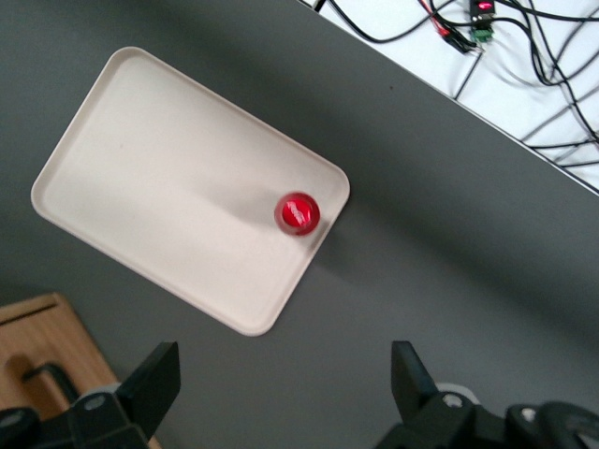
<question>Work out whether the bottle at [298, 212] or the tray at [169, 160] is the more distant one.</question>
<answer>tray</answer>
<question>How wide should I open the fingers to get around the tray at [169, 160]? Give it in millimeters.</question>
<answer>272</answer>
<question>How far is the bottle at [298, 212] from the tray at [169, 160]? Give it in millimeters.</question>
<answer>235</answer>
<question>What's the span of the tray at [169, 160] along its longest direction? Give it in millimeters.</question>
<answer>386</answer>
